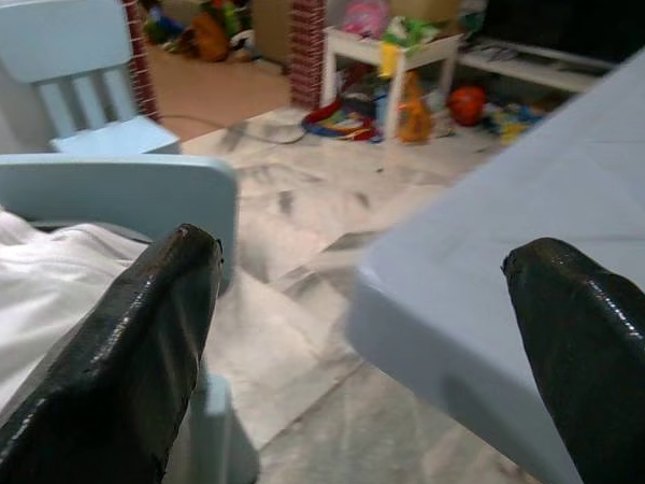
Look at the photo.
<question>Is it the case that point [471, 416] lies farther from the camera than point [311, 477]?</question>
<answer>no</answer>
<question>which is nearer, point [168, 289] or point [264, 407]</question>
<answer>point [168, 289]</answer>
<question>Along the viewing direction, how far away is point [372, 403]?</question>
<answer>0.944 m</answer>
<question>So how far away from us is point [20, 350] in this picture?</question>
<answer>0.213 m</answer>
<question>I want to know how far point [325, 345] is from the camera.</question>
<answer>1.065 m</answer>
